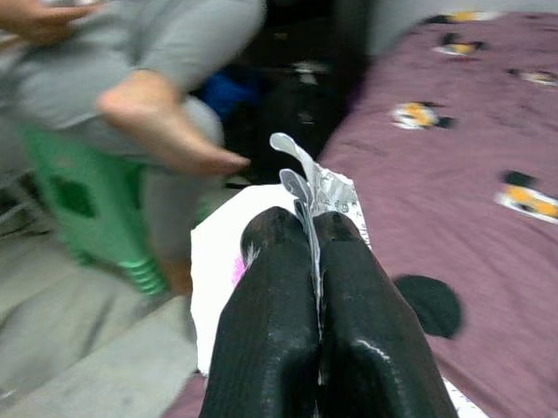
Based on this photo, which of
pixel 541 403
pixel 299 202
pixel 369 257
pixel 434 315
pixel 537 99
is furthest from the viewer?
pixel 537 99

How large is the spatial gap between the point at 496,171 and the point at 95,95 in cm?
71.6

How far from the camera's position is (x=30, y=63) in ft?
2.10

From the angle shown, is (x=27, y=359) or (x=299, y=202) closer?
(x=299, y=202)

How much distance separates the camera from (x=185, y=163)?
2.122 feet

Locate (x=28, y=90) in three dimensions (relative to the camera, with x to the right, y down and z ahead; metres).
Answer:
(-0.428, -0.201, 0.646)

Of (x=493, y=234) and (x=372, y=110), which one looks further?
(x=372, y=110)

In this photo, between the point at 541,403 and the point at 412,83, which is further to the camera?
the point at 412,83

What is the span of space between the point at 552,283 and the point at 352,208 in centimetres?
48.4

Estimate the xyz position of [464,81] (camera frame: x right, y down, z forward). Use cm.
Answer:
(43.4, -29.8, 89.7)

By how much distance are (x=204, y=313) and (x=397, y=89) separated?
89.4cm

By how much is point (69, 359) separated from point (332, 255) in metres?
1.07

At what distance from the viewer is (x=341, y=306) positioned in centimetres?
6.2

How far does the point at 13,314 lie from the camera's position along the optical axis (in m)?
1.04

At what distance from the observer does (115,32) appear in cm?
73.4

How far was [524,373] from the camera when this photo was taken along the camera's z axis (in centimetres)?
38.5

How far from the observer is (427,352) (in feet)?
0.20

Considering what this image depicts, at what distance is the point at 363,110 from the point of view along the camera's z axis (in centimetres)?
85.6

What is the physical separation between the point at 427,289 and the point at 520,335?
4.16 inches

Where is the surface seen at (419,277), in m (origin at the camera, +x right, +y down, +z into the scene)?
(0.183, 0.090, 0.499)

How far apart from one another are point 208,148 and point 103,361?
0.63m

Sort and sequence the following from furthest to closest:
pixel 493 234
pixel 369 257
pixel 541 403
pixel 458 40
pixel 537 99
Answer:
1. pixel 458 40
2. pixel 537 99
3. pixel 493 234
4. pixel 541 403
5. pixel 369 257

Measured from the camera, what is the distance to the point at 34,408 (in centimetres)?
85.9
